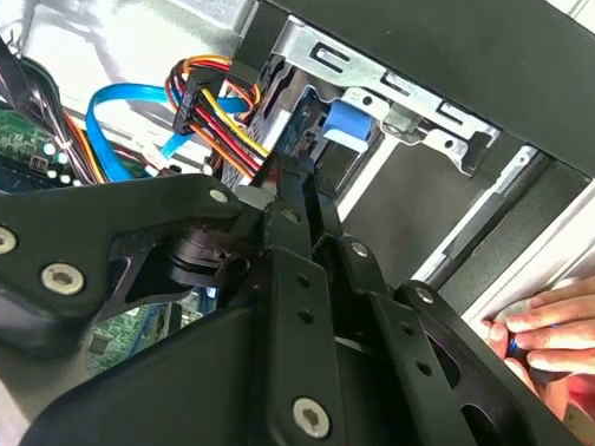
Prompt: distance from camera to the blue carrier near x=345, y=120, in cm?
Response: Close to 16.5 centimetres.

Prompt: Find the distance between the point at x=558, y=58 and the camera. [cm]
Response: About 14.6 centimetres.

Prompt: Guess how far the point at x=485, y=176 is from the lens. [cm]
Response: I'd say 16.9 centimetres.

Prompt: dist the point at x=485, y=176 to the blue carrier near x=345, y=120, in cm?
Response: Roughly 5.3 centimetres.

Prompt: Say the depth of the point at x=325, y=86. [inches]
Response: The point at x=325, y=86 sits about 6.5 inches away.

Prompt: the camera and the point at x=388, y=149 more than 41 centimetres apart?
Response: no

